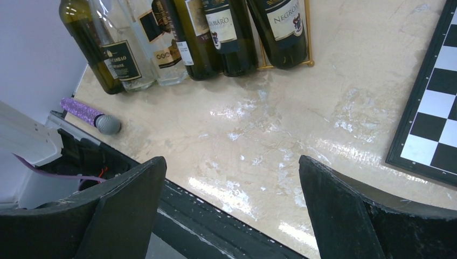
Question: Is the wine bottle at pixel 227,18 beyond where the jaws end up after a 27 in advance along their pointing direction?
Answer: No

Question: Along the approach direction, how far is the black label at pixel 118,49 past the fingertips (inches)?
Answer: Roughly 14.5 in

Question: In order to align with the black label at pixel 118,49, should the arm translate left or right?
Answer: Left

